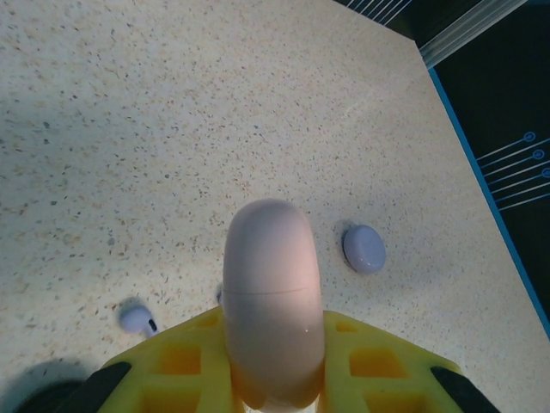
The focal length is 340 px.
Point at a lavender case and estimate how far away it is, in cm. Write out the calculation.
Location: (364, 249)
Edge pixels: (363, 224), (363, 273)
Apparent span = 273 - 224 = 49 px
Physical span: about 4.7 cm
Distance = focal length * physical span / apparent span = 340 * 4.7 / 49 = 32.6 cm
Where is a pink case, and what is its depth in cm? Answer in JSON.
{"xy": [271, 284], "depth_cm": 6.2}
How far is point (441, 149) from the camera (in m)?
0.573
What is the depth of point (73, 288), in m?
0.186
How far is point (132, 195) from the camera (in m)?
0.225
